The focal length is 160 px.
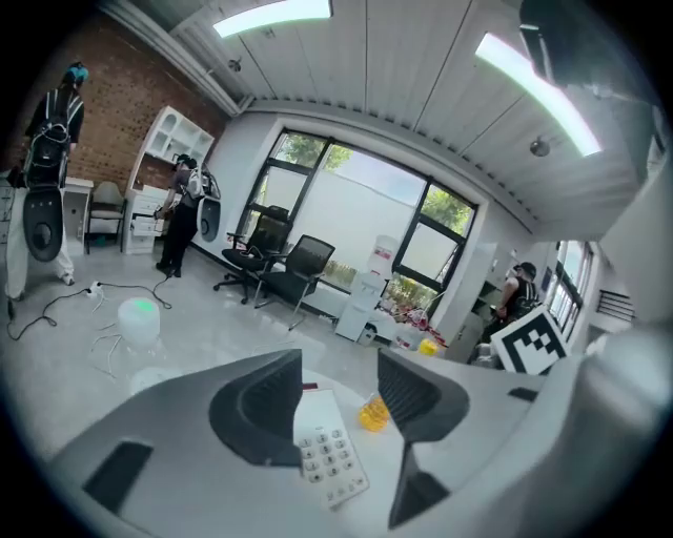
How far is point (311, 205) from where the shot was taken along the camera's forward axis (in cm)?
234.8

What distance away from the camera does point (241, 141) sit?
80.83 inches

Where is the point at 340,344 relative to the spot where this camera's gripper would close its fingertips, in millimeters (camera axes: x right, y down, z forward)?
(14, 817, 1596)

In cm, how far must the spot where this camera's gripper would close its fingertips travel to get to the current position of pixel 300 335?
164.3

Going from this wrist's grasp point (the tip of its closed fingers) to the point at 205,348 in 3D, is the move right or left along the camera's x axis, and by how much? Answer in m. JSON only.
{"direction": "left", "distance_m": 0.967}

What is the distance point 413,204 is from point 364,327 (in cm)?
192.7

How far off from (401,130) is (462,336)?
274.6 cm

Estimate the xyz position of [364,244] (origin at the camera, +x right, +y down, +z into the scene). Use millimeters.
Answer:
(387, -356, 2313)

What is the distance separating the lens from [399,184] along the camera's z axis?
2183mm

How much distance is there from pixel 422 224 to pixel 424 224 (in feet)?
0.104

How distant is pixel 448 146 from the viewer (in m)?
1.598

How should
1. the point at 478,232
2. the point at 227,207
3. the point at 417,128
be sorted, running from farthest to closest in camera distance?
the point at 227,207 > the point at 478,232 > the point at 417,128

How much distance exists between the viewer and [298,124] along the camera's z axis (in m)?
2.041

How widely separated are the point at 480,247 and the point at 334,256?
2075 mm

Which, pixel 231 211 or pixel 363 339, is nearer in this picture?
pixel 363 339

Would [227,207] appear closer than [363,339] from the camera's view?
No

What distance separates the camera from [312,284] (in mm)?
1794

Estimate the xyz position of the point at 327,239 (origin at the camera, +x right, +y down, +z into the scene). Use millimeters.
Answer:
(-162, -443, 2366)

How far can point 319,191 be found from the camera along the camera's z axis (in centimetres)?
231.8

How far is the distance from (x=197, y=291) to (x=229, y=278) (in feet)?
1.878

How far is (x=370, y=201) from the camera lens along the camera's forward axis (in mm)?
2252

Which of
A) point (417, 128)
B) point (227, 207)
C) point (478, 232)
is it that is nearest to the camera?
point (417, 128)

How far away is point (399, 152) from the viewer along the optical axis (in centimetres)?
189.6

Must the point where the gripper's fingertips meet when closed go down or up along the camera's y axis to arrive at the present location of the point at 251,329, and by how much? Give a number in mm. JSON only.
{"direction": "down", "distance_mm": 516}

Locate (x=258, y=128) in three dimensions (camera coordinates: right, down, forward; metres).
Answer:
(-1.369, -2.392, 2.009)

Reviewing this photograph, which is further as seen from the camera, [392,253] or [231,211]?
[231,211]

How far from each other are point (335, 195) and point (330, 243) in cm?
73.8
